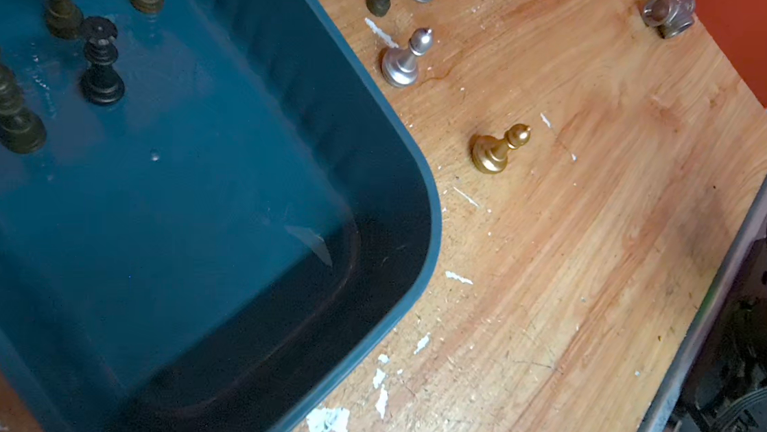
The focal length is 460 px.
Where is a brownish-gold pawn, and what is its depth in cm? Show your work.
Location: (492, 150)
Endpoints: (471, 158), (526, 143)
Span in pixels = sqrt((526 - 471)^2 + (158 - 143)^2) = 57 px
True span ≈ 3.5 cm
Distance from the camera = focal length * true span / span in pixels = 460 * 3.5 / 57 = 28.2 cm
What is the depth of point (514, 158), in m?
0.319
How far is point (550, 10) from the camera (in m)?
0.382
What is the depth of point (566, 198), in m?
0.327
